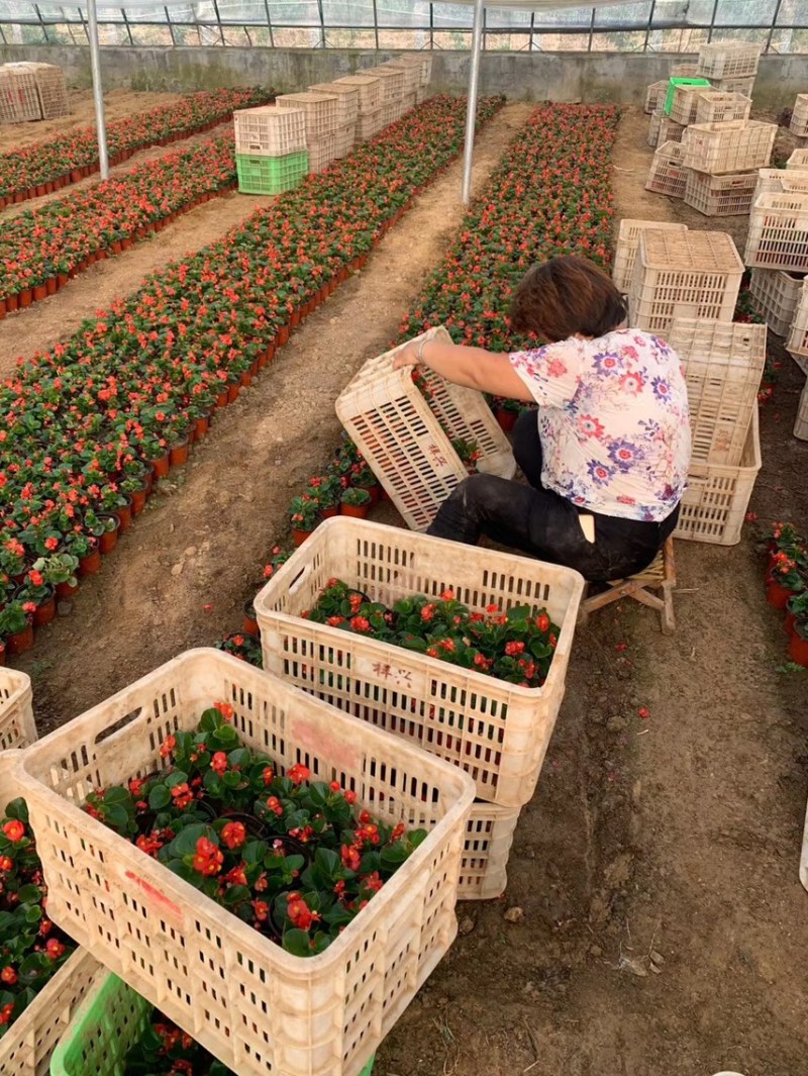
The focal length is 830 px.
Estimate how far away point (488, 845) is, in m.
2.980
